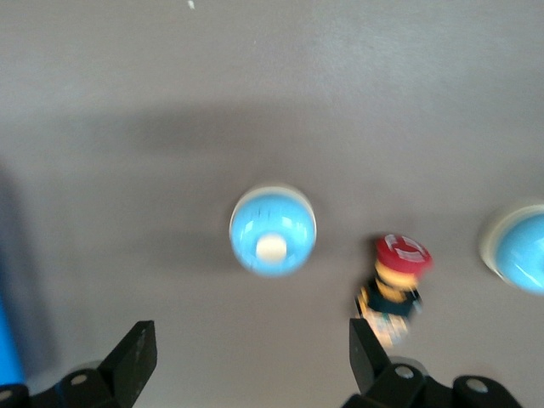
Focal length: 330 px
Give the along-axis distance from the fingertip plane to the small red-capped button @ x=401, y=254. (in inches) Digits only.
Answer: 2.6
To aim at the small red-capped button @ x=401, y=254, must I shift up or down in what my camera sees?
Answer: up
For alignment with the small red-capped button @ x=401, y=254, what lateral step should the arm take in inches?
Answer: right 3.9
